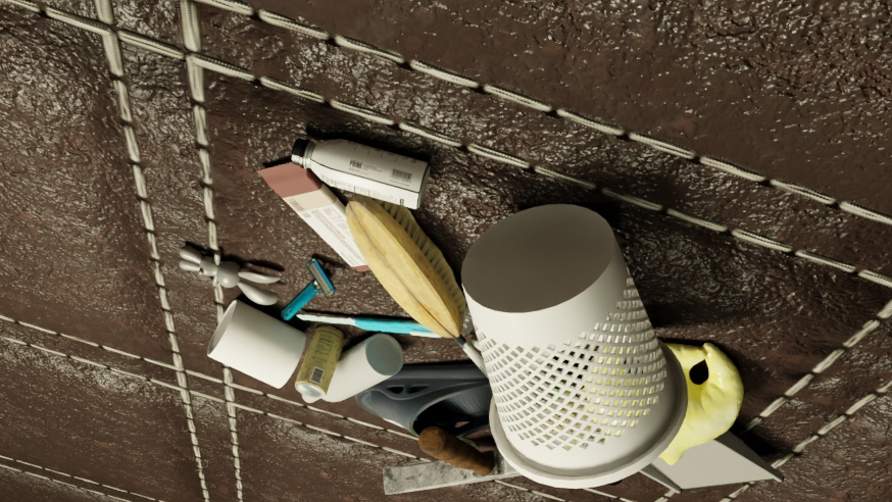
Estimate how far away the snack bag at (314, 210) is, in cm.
90.1
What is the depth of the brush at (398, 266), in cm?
90.4
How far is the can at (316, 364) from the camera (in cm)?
110.1
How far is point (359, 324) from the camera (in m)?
1.05
